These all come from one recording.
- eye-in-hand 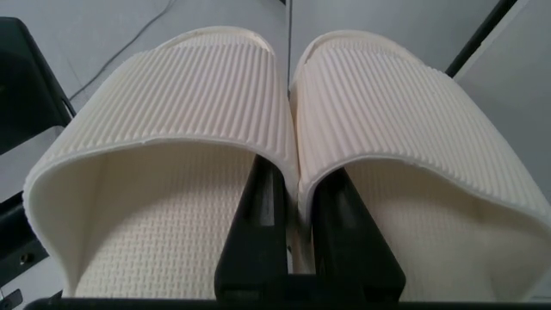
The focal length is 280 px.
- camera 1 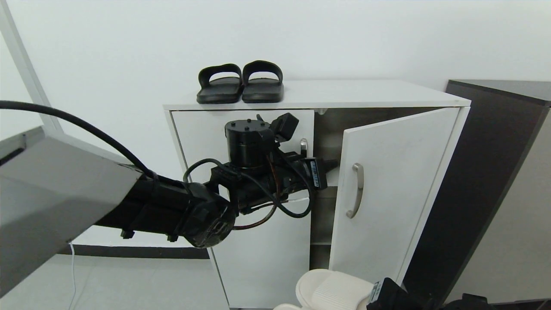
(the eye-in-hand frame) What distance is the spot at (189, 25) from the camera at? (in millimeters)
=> 982
